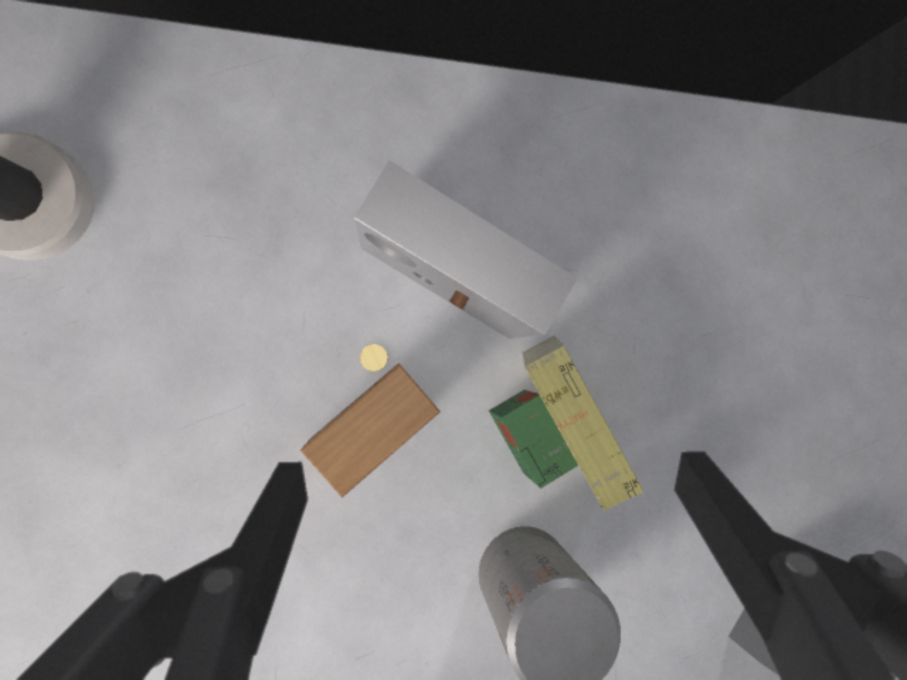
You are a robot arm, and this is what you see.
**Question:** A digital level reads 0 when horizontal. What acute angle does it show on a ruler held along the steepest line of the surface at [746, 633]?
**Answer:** 90°.

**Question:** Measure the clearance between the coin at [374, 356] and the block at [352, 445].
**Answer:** 0.005 m.

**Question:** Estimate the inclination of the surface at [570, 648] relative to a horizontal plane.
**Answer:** 0°.

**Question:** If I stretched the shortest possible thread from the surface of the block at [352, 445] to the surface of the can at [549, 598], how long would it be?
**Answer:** 0.114 m.

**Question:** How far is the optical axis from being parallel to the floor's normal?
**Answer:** 7°.

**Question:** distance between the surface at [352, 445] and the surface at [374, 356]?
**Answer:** 0.085 m.

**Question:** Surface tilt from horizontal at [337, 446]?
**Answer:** 0°.

